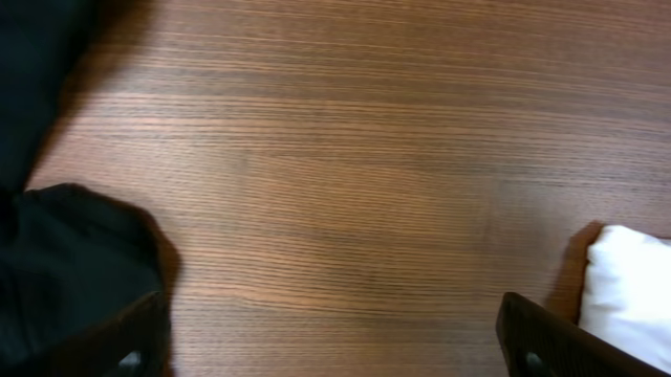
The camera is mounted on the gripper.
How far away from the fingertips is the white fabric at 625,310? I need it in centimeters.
23.5 centimetres

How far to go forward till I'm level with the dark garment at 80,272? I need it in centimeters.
8.0 centimetres

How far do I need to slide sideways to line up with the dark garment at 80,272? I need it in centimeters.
Left 14.5 centimetres

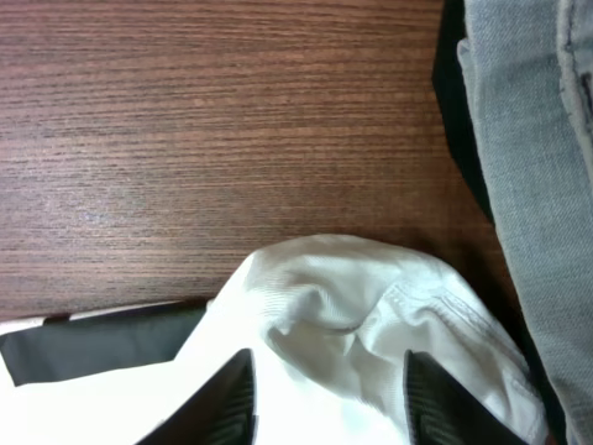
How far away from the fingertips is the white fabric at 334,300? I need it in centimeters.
3.2 centimetres

